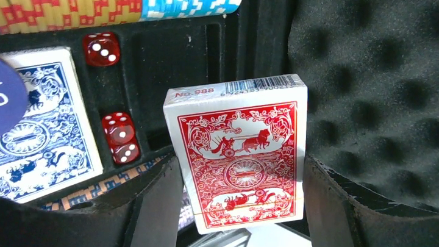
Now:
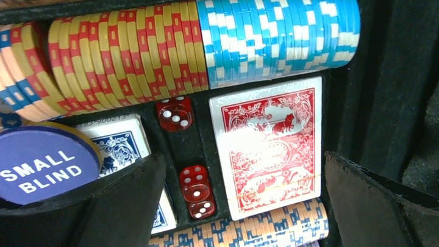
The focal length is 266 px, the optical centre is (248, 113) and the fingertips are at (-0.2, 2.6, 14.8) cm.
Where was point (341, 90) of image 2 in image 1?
[233, 33]
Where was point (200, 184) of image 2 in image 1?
[124, 126]
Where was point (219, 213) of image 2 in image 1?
[142, 156]
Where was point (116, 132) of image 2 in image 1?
[44, 62]
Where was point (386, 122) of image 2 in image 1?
[266, 52]
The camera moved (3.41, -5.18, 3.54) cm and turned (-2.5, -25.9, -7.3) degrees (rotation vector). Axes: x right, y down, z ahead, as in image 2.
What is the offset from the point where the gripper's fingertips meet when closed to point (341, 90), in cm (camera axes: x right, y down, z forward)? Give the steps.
Same point in image 1: (233, 33)
Lens distortion: small
With the camera's turn undone = (233, 33) rotated by (2.5, 25.9, 7.3) degrees = (372, 19)
Shift in y = 19 - 90 = -71 px
Pixels from centre = 19 - 113 = -94 px
Depth = (focal length * move down - pixels from centre * move ahead) / shift = (266 * (-5.18) - (-94) * 3.54) / (-71) = (-1377.88 - (-332.76)) / (-71) = -1045.12 / (-71) = 14.7 cm
Right of the camera = (x - centre x) * depth / focal length = (341 - 248) * 14.7 / 266 = 5.1 cm
Down from the camera = (y - centre y) * depth / focal length = (90 - 113) * 14.7 / 266 = -1.3 cm
Offset = (right, down, depth) - fingertips = (5.1, -1.3, 14.7) - (-0.2, 2.6, 14.8) = (5.3, -3.9, -0.1) cm
Between the fingers? no
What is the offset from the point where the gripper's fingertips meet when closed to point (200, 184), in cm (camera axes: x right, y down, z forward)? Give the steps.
Same point in image 1: (124, 126)
Lens distortion: small
With the camera's turn undone = (124, 126) rotated by (2.5, 25.9, 7.3) degrees = (252, 106)
Shift in y = 106 - 184 = -78 px
Pixels from centre = 106 - 113 = -7 px
Depth = (focal length * move down - pixels from centre * move ahead) / shift = (266 * (-5.18) - (-7) * 3.54) / (-78) = (-1377.88 - (-24.78)) / (-78) = -1353.1 / (-78) = 17.3 cm
Right of the camera = (x - centre x) * depth / focal length = (200 - 248) * 17.3 / 266 = -3.1 cm
Down from the camera = (y - centre y) * depth / focal length = (184 - 113) * 17.3 / 266 = 4.6 cm
Offset = (right, down, depth) - fingertips = (-3.1, 4.6, 17.3) - (-0.2, 2.6, 14.8) = (-2.9, 2.0, 2.5) cm
Between the fingers? no
